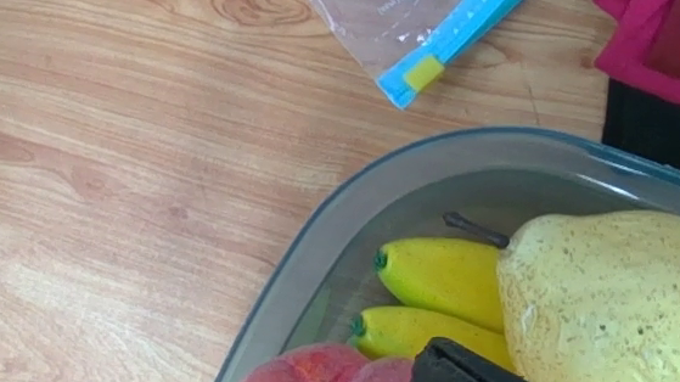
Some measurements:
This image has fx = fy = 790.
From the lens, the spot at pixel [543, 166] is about 26.8 cm away.
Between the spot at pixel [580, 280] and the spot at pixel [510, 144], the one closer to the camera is the spot at pixel [580, 280].
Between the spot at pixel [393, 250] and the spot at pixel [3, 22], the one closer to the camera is the spot at pixel [393, 250].
